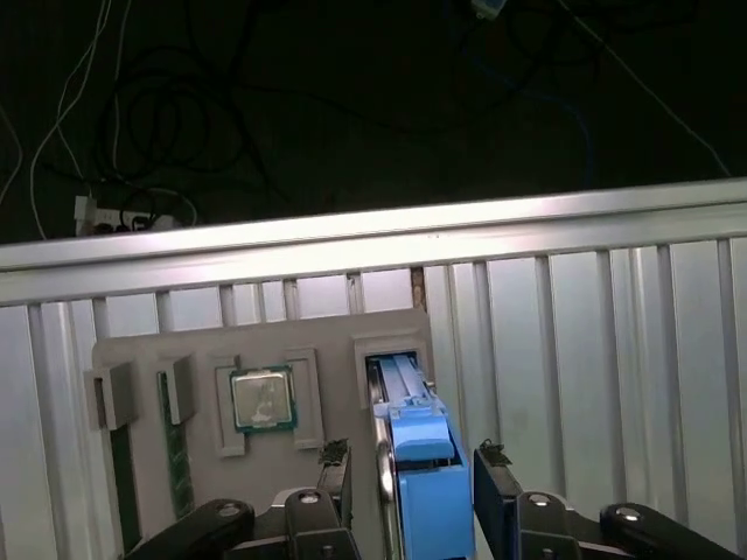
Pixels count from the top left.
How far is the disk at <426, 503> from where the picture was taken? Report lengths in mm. approximately 132 millimetres
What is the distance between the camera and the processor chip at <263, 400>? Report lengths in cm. approximately 26.7 centimetres
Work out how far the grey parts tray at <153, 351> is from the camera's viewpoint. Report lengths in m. approximately 0.276 metres
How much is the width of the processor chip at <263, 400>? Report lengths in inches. approximately 1.4 inches
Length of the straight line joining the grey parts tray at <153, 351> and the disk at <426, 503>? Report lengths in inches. approximately 8.2 inches
